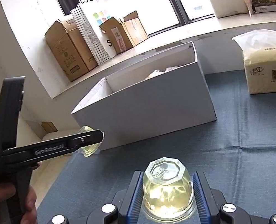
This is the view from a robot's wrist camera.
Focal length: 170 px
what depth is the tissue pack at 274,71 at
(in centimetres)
Approximately 24.5 centimetres.
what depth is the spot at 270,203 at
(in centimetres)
Approximately 12.8 centimetres.
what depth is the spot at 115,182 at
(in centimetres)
Approximately 29.7 centimetres.
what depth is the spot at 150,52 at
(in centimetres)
Approximately 52.7 centimetres.
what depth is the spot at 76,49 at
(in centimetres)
Approximately 90.4 centimetres.
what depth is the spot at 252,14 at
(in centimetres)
Approximately 48.3 centimetres.
